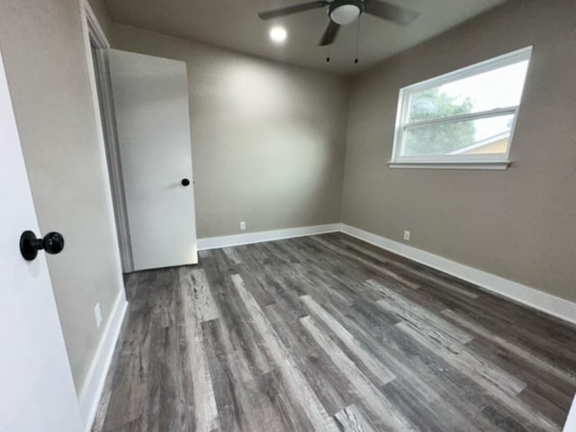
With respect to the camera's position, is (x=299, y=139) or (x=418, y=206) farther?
(x=299, y=139)

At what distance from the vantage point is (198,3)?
2.06 metres

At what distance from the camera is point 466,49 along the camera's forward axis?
232 centimetres

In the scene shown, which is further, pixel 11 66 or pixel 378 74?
pixel 378 74

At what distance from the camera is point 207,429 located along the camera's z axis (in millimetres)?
1046

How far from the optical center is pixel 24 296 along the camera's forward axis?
0.55 meters

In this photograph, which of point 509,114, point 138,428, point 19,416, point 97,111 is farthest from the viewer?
point 509,114

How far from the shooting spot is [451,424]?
43.6 inches

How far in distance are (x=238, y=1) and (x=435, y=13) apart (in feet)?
5.82

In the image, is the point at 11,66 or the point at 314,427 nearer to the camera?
the point at 11,66

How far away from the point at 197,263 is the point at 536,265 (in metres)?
3.29

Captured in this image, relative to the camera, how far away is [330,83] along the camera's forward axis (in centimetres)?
363

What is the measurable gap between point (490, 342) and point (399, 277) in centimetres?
94

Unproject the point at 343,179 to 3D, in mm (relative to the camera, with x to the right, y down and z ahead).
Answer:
(967, -637, 4102)

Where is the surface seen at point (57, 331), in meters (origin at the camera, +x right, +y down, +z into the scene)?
(-0.68, 0.34, 0.69)

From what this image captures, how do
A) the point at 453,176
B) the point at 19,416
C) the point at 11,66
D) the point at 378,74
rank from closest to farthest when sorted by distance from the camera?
the point at 19,416 < the point at 11,66 < the point at 453,176 < the point at 378,74

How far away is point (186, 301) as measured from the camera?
200 centimetres

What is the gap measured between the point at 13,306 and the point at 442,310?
2443 mm

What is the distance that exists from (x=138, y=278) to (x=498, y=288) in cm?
354

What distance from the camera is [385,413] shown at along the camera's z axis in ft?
3.75

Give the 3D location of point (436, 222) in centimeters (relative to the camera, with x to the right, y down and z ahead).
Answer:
(174, 8, 274)

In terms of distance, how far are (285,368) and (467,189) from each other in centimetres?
245

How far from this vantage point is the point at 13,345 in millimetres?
501
